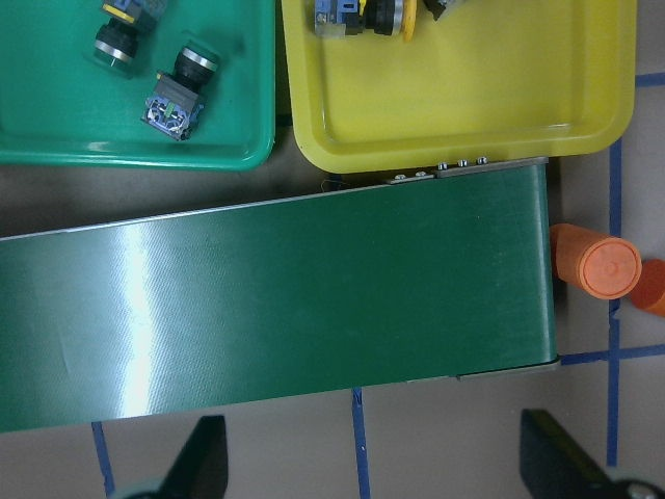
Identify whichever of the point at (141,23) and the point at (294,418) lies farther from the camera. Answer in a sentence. The point at (294,418) is deeper.
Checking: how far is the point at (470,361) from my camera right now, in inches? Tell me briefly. Depth: 14.4 inches.
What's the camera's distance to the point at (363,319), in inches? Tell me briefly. Somewhere near 14.2 inches.
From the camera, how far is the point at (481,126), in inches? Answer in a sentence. It's roughly 15.9 inches from the lens.
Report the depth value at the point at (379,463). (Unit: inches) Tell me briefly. 18.0 inches.
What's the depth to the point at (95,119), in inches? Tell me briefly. 15.8 inches, roughly.
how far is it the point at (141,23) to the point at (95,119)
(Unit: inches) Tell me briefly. ~3.5 inches
